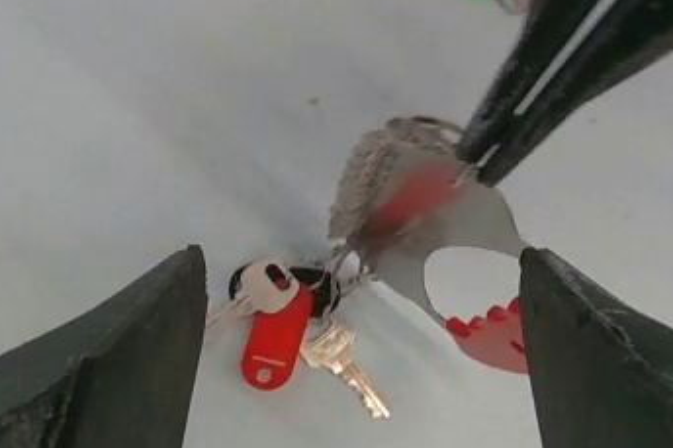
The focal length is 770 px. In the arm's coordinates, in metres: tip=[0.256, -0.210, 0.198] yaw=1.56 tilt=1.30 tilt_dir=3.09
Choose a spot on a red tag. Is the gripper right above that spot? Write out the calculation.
Red tag: at (276, 333)
Where the gripper would land: (297, 402)
Gap right in the picture: about -0.010 m
Gap up in the picture: about 0.026 m
Picture right, in the arm's axes = (cos(yaw), sin(yaw)) = (cos(1.56), sin(1.56)) = (0.011, 1.000)
Picture up, in the arm's axes = (-sin(yaw), cos(yaw)) = (-1.000, 0.011)
Move = gap right * picture right + gap up * picture up = -0.010 * (0.011, 1.000) + 0.026 * (-1.000, 0.011) = (-0.026, -0.010) m
Target = tip + move = (0.256, -0.210) + (-0.026, -0.010) = (0.230, -0.220) m
Distance to move = sqrt((-0.026)^2 + (-0.010)^2) = 0.028 m
Lined up (within 0.02 m)? 0.028 >= 0.02, so no
